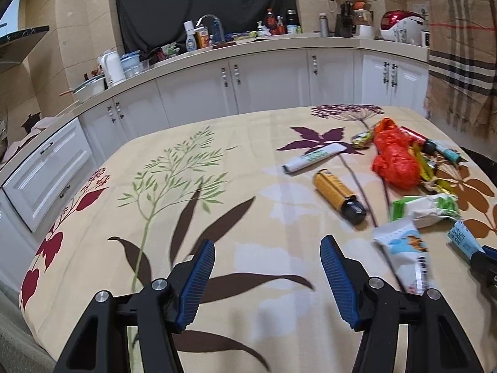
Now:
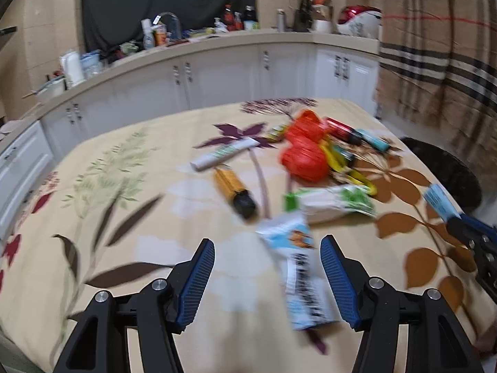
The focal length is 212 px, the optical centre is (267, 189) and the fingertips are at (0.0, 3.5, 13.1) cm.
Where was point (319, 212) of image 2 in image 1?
[422, 219]
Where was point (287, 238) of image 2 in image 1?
[407, 242]
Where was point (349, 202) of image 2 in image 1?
[443, 210]
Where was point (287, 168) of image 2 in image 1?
[379, 175]
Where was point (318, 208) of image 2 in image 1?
[422, 215]
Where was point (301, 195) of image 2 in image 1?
[406, 202]
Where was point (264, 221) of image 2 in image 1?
[374, 227]
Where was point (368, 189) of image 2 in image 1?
[455, 197]
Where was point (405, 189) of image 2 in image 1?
[476, 198]
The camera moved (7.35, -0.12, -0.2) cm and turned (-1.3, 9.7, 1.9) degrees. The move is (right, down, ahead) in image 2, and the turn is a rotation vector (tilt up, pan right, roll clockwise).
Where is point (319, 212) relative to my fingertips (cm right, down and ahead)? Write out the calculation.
Same point in image 1: (422, 219)
Lens distortion: too large to triangulate
Depth: about 18.5 cm
Right of the camera: about 4.7 cm
Down from the camera: about 2.1 cm
Offset = (right, down, depth) - fingertips = (4.7, 2.1, 18.5) - (0.0, 3.5, 13.1) = (4.7, -1.4, 5.4) cm
If I closed now, would that point be between the fingertips? no
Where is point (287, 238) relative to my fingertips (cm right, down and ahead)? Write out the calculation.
Same point in image 1: (407, 242)
Lens distortion: too large to triangulate
Depth: about 16.1 cm
Right of the camera = (x - centre x) * depth / focal length = (287 - 267) * 16.1 / 212 = 1.5 cm
Down from the camera = (y - centre y) * depth / focal length = (238 - 189) * 16.1 / 212 = 3.7 cm
Offset = (right, down, depth) - fingertips = (1.5, 3.7, 16.1) - (0.0, 3.5, 13.1) = (1.5, 0.2, 3.0) cm
If I closed now, would that point be between the fingertips? no
